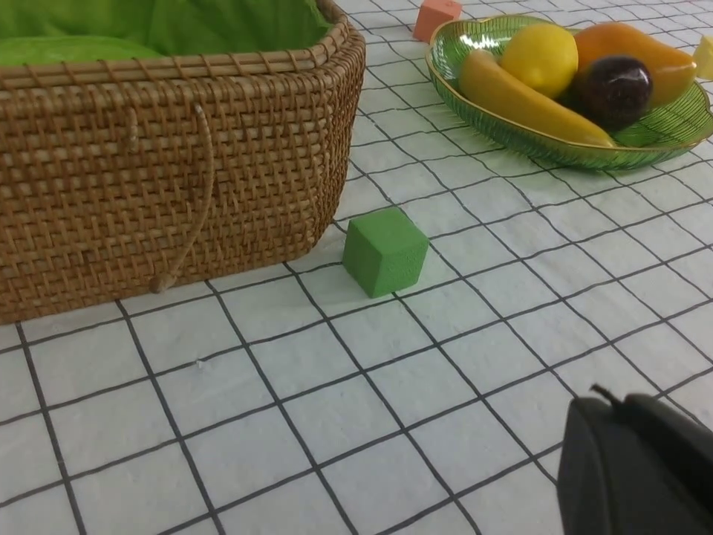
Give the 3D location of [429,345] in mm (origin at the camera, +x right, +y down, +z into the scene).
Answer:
(39, 42, 358)

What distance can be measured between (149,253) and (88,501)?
0.407 ft

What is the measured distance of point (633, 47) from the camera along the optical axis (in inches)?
23.10

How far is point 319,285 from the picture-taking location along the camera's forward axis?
38.0 centimetres

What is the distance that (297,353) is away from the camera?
340mm

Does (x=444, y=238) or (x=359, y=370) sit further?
(x=444, y=238)

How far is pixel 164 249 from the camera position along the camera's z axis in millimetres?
342

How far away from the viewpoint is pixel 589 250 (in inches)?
17.59

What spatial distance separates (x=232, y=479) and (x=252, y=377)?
0.056 meters

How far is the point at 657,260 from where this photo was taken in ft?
1.477

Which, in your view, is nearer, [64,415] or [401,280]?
[64,415]

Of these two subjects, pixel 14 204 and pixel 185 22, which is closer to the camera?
pixel 14 204

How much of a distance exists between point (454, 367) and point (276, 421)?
3.88 inches

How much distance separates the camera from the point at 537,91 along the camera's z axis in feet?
1.841

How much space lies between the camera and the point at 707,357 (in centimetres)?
38.5

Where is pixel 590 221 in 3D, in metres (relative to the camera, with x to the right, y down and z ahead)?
(0.163, -0.032, 0.472)

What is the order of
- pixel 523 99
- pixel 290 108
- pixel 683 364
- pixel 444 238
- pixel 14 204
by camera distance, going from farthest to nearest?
pixel 523 99, pixel 444 238, pixel 683 364, pixel 290 108, pixel 14 204

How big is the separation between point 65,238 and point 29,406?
7.7 centimetres

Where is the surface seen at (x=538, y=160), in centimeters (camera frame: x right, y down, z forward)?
(14.2, -8.4, 52.7)

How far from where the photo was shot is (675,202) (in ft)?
1.673

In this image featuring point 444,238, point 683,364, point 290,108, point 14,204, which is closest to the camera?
point 14,204

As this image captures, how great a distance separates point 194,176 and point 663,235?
1.082ft

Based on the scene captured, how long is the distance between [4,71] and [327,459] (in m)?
0.206
